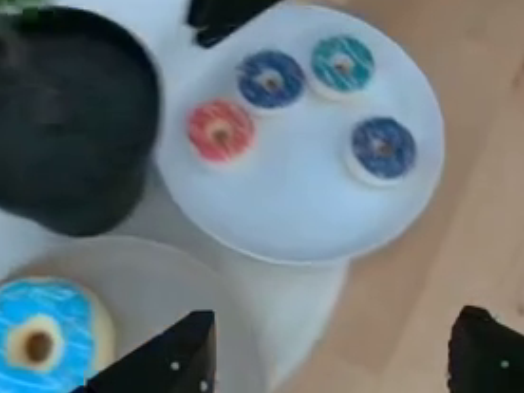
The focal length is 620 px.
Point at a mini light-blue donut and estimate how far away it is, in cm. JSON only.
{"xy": [16, 388], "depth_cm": 33.4}
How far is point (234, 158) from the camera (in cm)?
40.7
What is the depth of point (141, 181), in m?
0.37
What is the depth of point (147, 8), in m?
0.46
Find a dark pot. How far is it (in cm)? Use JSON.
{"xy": [46, 103], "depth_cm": 33.1}
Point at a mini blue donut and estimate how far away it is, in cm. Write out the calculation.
Position in the image: (270, 71)
Opposite edges: (238, 79), (304, 79)
Size in pixels = 304 - 238 = 66 px
True size ≈ 4.6 cm
Distance = focal length * true size / size in pixels = 620 * 4.6 / 66 = 43.2 cm
